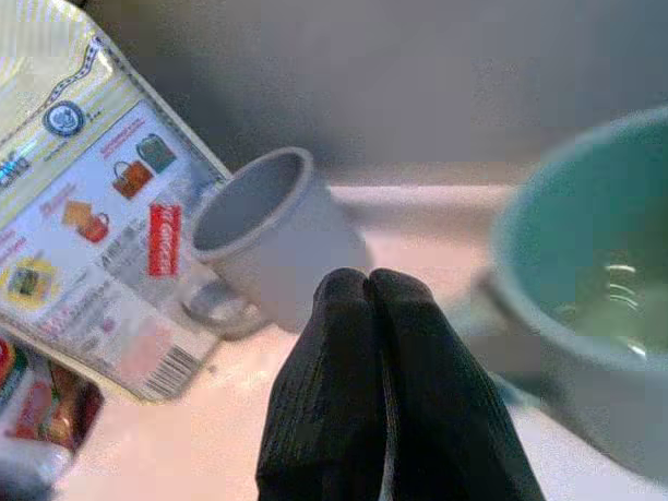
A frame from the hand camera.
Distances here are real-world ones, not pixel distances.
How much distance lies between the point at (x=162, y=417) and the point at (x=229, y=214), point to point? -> About 14.1 centimetres, straight-line.
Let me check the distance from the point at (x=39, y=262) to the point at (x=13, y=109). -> Looks like 7.7 centimetres.
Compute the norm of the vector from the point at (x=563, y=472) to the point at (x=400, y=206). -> Roughly 15.7 centimetres.
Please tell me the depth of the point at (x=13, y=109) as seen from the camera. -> Estimated at 22.0 centimetres.
